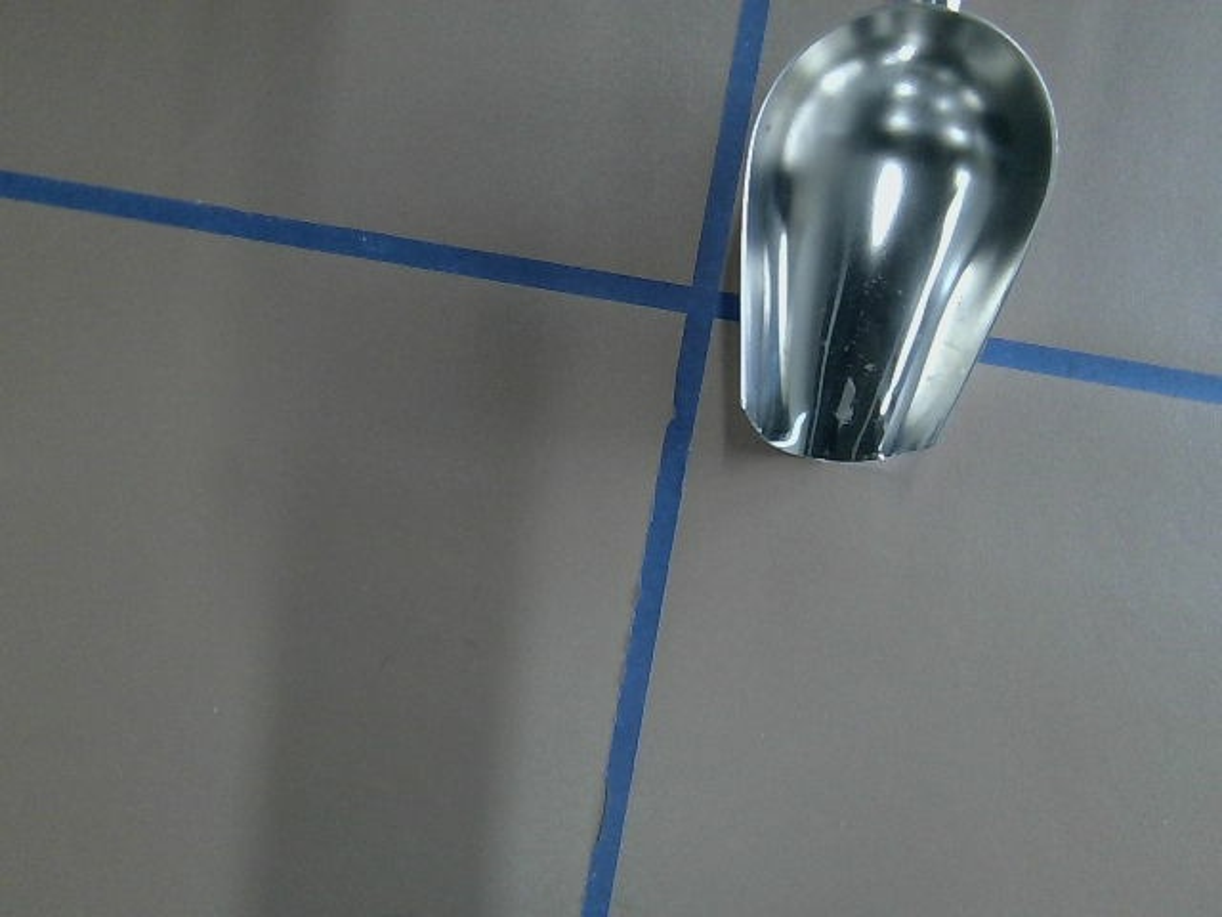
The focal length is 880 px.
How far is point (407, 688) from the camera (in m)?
0.33
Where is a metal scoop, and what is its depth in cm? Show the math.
Location: (905, 134)
Edge pixels: (744, 216), (1025, 246)
Size in pixels = sqrt((1025 - 744)^2 + (246 - 216)^2) = 283 px
Actual size ≈ 9.2 cm
Depth = focal length * actual size / size in pixels = 880 * 9.2 / 283 = 28.6 cm
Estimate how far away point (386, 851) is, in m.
0.33
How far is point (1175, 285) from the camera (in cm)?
32.2
